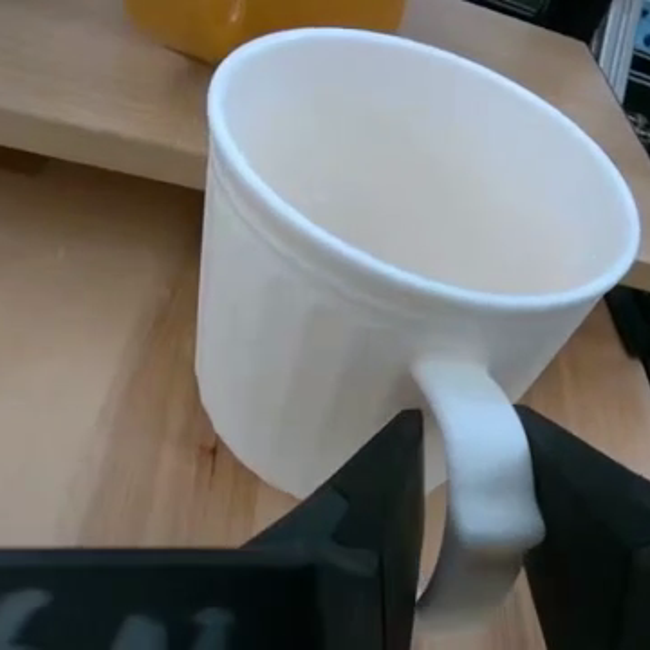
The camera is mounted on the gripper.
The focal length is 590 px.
**lateral offset of the small white glazed ceramic mug at (423, 213) from the gripper fingers, in centimeters? Reply in plain English.**
About 0.6 centimeters to the left, I think.

**From the gripper's perspective, how far above or below its aim is the small white glazed ceramic mug at (423, 213), in centimeters? Reply in plain English.**
A correction of 3.1 centimeters up.

**how far do the fingers have to go forward to get to the small white glazed ceramic mug at (423, 213)
Report lengths in centimeters. Reply in plain English.**
6.3 centimeters along the approach axis.

